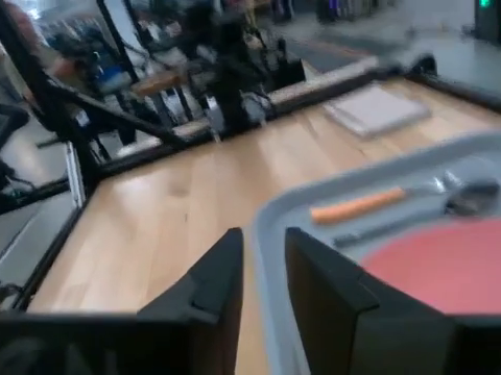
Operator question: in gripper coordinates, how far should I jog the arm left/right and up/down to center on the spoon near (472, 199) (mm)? 227 to the right, 75 down
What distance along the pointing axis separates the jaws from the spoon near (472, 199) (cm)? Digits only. 21.7
